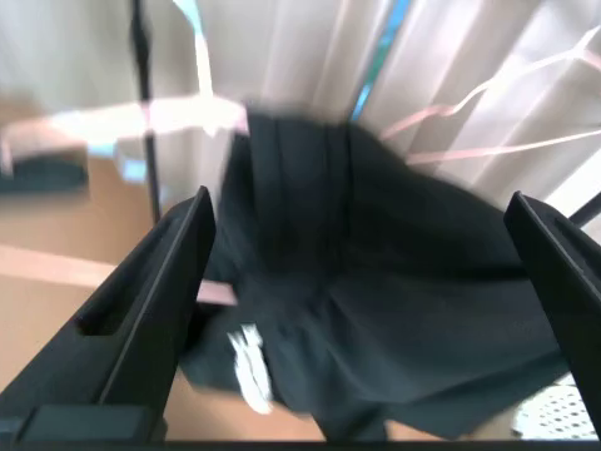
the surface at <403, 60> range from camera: 67.0 cm
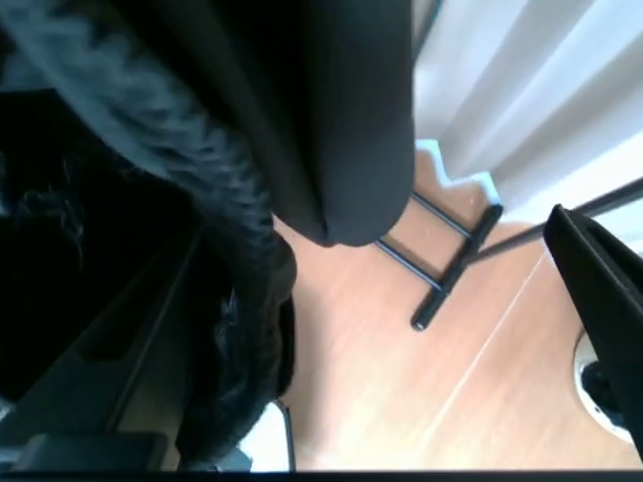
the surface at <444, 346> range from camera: 106.4 cm
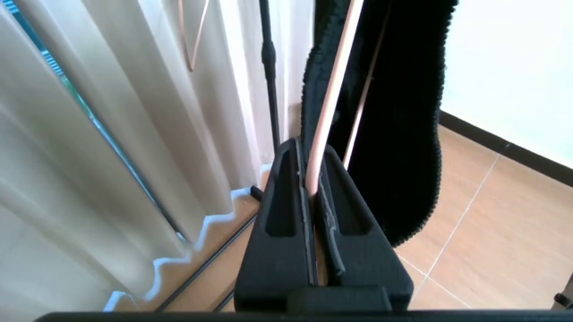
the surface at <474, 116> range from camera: 143.7 cm
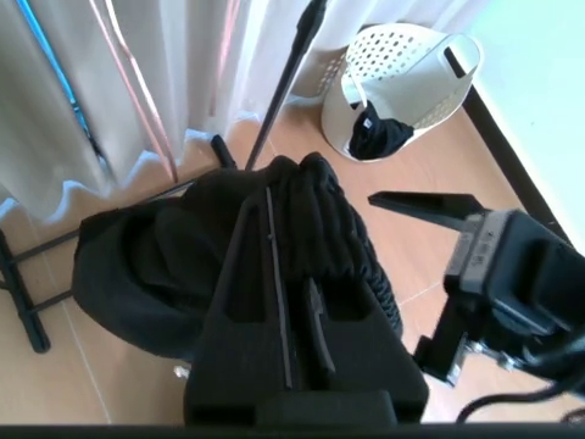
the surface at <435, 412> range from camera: 128.4 cm
